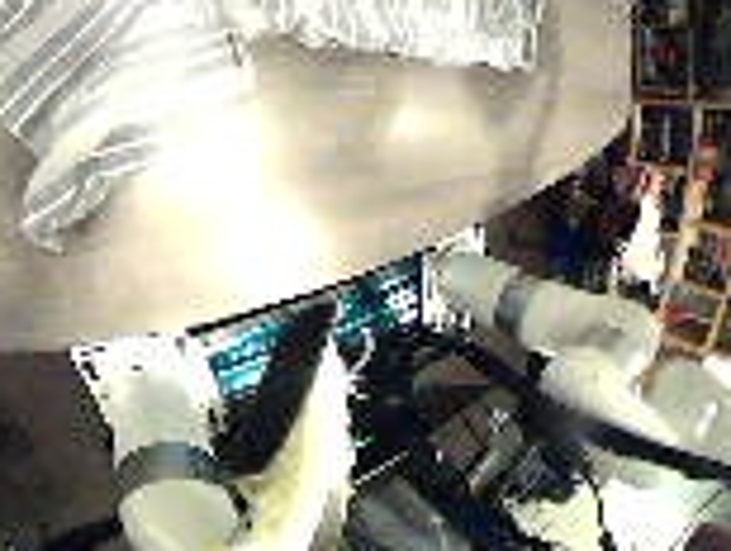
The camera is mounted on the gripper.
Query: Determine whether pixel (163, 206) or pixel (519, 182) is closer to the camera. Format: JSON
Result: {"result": "pixel (163, 206)"}
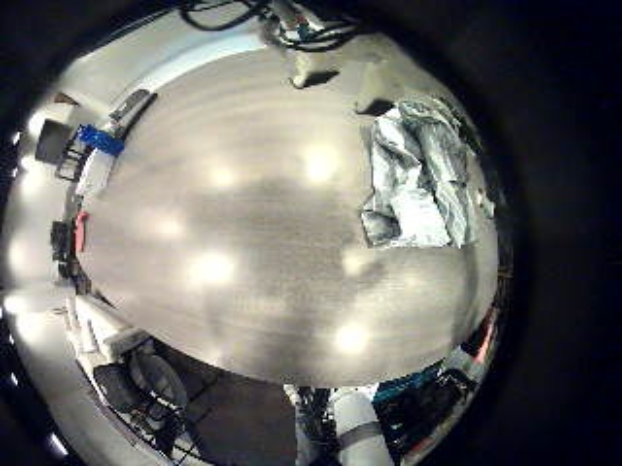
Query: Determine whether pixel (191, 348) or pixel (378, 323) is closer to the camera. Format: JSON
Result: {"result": "pixel (378, 323)"}
